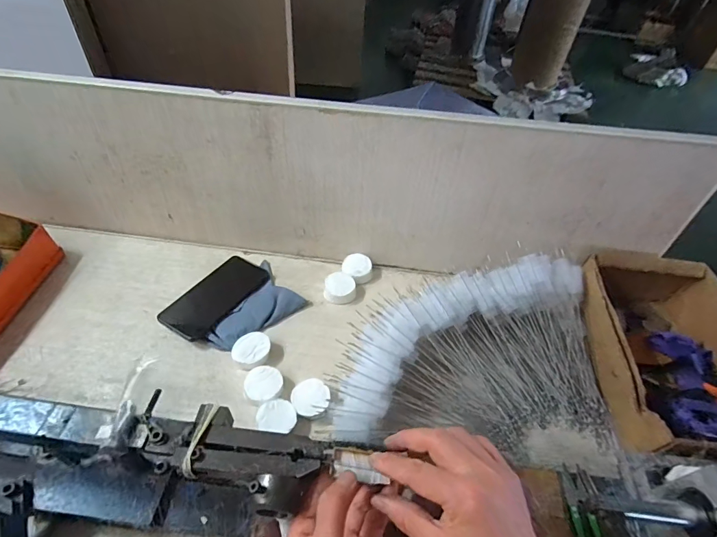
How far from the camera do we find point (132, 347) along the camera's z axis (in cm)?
55.1

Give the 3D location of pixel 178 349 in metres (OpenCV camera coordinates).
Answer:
(-0.252, 0.114, 0.553)

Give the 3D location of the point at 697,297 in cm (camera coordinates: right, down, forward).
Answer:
(52.7, 4.5, 61.4)

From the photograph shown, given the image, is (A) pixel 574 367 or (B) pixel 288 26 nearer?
(A) pixel 574 367

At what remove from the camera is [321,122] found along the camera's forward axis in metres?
0.511

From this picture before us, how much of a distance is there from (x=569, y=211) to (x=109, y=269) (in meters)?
0.716

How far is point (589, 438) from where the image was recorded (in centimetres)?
50.4

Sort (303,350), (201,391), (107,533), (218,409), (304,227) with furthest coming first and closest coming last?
(304,227), (303,350), (201,391), (107,533), (218,409)

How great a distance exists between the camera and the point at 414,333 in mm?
501

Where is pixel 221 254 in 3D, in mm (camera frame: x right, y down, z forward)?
(-232, -24, 668)

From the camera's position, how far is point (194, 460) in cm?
31.0

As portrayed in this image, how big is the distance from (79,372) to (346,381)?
35.6 cm

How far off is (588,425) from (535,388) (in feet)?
0.254

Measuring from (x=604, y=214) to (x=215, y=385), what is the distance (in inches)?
23.42

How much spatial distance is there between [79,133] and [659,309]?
37.75 inches

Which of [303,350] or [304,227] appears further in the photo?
[304,227]

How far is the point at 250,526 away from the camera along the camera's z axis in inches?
14.83

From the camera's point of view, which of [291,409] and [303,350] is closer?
[291,409]

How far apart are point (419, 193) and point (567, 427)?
1.208 feet

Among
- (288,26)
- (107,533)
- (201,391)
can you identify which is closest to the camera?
(107,533)

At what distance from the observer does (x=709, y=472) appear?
0.322 meters

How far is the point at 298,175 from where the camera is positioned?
57.3cm

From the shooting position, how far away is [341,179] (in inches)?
22.49
